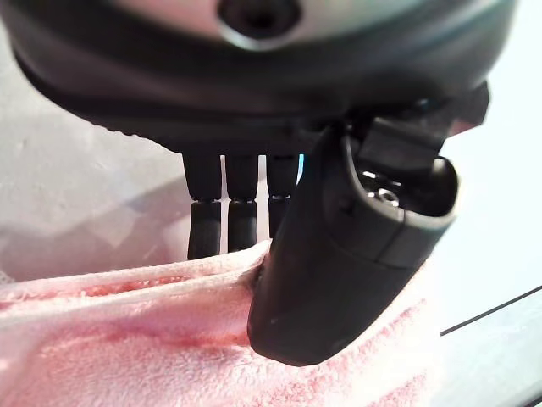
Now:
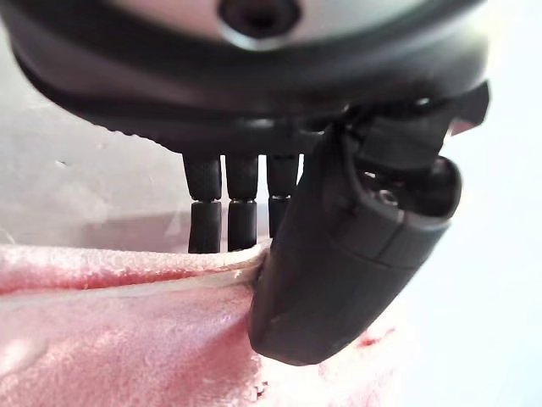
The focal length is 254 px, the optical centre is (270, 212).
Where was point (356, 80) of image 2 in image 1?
on the gripper
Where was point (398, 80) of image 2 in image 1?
on the gripper
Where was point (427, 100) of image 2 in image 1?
on the gripper
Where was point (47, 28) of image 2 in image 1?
on the gripper
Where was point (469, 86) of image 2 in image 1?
on the gripper
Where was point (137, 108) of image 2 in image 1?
on the gripper
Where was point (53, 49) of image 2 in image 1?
on the gripper
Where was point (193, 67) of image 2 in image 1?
on the gripper
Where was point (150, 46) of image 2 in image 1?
on the gripper
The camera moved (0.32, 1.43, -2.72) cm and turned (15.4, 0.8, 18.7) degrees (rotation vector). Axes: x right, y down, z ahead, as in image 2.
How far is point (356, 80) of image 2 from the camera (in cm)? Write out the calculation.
In image 1: it moves with the camera, so can't triangulate
Depth by eye ~ 4.9 cm
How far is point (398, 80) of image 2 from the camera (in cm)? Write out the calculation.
In image 1: it moves with the camera, so can't triangulate
Depth by eye ~ 5.0 cm
